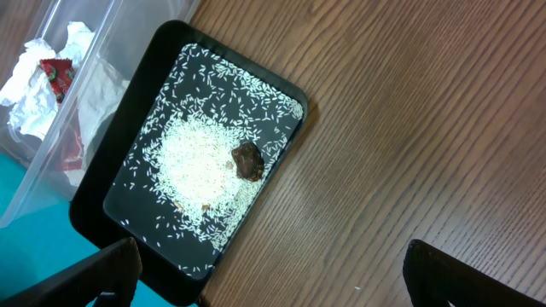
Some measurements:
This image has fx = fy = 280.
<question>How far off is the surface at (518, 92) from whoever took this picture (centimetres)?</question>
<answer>Roughly 26.6 cm</answer>
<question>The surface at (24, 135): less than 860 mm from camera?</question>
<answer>Yes</answer>
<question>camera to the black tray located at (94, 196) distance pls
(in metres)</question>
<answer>Roughly 0.344 m</answer>
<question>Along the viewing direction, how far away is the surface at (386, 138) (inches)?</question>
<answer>Roughly 11.5 in</answer>
